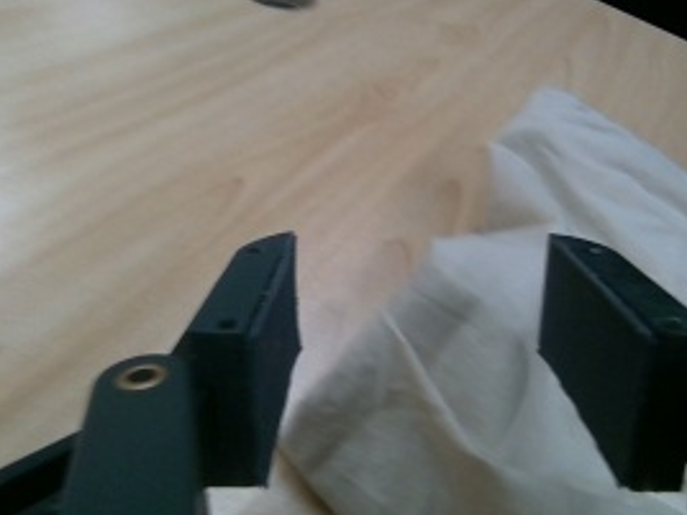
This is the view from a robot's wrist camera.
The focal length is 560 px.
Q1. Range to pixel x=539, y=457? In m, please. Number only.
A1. 0.14

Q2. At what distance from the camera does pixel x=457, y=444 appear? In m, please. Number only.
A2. 0.14

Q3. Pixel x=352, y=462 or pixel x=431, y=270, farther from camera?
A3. pixel x=431, y=270

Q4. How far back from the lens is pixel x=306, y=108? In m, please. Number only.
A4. 0.26

